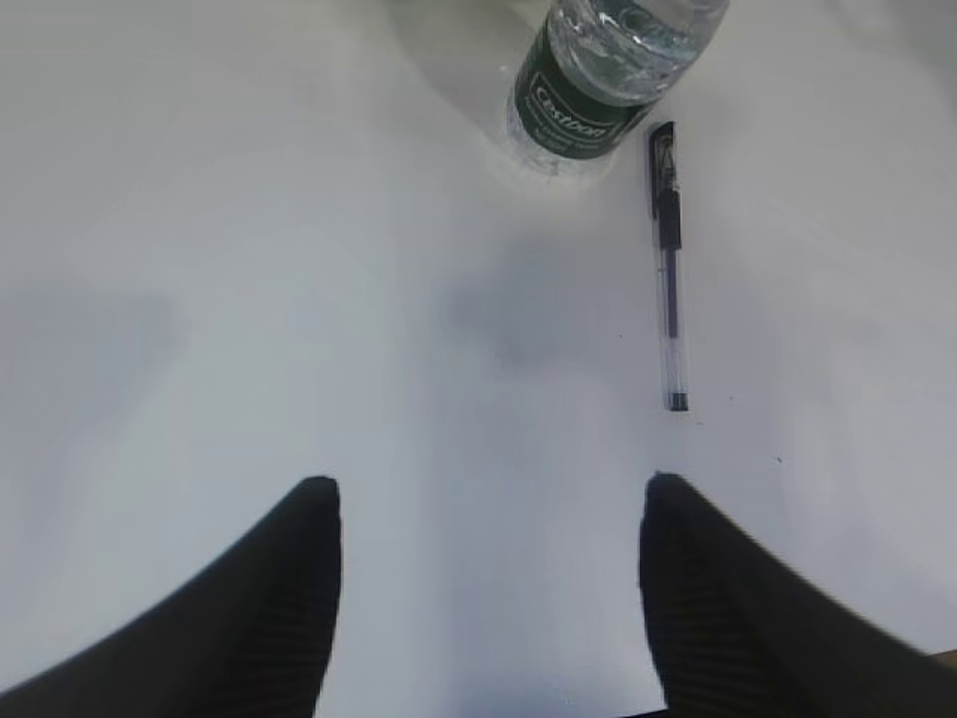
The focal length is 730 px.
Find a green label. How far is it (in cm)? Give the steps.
Position in the image: (579, 127)
Opposite edges: (522, 65), (617, 143)
Size in pixels = sqrt((617 - 522)**2 + (143 - 65)**2) = 123 px
True size ~ 5.5 cm
Depth = focal length * true size / size in pixels = 730 * 5.5 / 123 = 32.6 cm
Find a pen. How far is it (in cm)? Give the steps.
Position in the image: (666, 202)
Opposite edges: (660, 127), (679, 412)
Size in pixels = sqrt((679 - 660)**2 + (412 - 127)**2) = 286 px
True size ~ 15.0 cm
Depth = focal length * true size / size in pixels = 730 * 15.0 / 286 = 38.3 cm
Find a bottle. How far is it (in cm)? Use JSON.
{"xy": [603, 60], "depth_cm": 28.2}
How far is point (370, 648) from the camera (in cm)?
32.5
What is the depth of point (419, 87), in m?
0.37
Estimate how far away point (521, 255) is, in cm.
36.8
